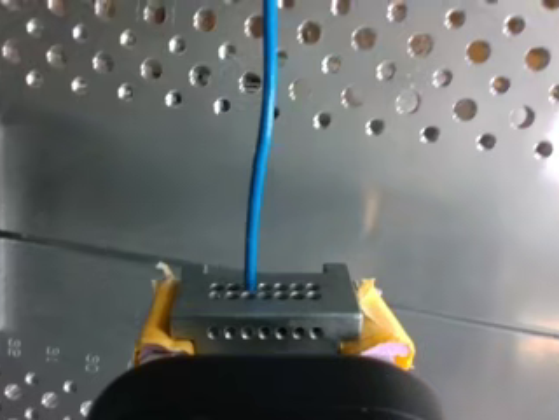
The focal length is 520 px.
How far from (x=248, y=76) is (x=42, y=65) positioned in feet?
0.28

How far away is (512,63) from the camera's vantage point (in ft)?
0.63

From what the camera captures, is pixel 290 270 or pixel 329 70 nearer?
pixel 329 70

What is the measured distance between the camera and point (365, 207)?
209mm

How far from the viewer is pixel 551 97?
0.630ft

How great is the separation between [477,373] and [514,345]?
0.73 inches

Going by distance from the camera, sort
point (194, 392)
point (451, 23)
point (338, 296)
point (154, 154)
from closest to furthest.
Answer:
point (194, 392)
point (338, 296)
point (451, 23)
point (154, 154)

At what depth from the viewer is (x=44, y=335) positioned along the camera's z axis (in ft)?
0.80

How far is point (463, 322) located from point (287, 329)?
0.421 feet

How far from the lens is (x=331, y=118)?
205 mm

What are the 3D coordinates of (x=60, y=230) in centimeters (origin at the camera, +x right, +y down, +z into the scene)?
(-9.7, 0.9, 23.0)

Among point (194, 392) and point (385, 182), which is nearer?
point (194, 392)

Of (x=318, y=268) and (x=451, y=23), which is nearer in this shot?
(x=451, y=23)

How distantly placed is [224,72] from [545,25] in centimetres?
11.4

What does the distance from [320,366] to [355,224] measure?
0.443ft

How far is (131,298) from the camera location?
0.762 feet

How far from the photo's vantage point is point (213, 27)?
0.20 metres

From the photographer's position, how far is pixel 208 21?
201 millimetres

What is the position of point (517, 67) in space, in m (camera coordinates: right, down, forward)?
(0.084, -0.050, 0.191)

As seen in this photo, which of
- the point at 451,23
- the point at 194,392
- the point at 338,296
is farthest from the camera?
the point at 451,23

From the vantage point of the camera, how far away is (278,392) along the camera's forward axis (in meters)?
0.07

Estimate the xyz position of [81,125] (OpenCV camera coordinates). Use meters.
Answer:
(-0.083, -0.035, 0.217)

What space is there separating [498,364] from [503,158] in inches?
3.30
